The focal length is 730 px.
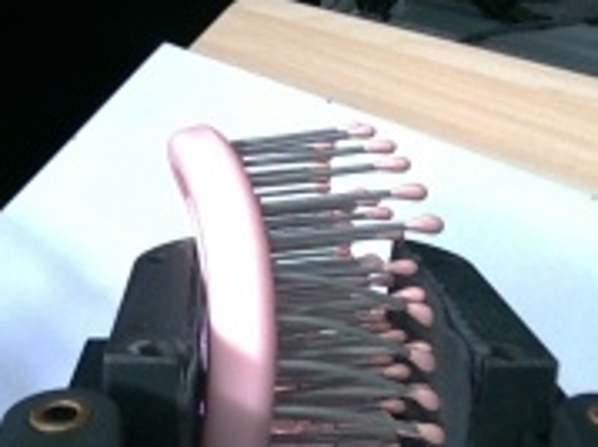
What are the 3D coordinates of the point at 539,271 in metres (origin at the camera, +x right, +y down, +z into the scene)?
(0.128, 0.026, 0.405)

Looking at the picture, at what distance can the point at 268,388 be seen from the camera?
0.267 ft

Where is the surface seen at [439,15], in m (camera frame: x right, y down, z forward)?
(0.291, -0.440, 1.583)

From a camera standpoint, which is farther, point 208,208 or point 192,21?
point 192,21

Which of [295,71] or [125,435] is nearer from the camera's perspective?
[125,435]

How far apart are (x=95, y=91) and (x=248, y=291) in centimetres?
127.9

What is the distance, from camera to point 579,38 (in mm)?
1426

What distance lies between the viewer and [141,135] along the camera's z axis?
591 millimetres

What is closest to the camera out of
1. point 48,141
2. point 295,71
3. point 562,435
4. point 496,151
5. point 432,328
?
point 562,435

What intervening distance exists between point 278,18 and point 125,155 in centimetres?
19.1

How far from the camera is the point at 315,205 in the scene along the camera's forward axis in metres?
0.108

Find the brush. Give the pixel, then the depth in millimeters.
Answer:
(252, 395), 81 millimeters

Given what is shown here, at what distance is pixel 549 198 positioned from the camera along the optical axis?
430 mm

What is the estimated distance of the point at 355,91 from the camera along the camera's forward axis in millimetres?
567

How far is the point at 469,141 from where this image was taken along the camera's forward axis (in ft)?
1.642

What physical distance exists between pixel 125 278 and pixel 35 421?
0.450 meters

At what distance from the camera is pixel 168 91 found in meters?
0.613

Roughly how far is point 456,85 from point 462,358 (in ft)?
1.570
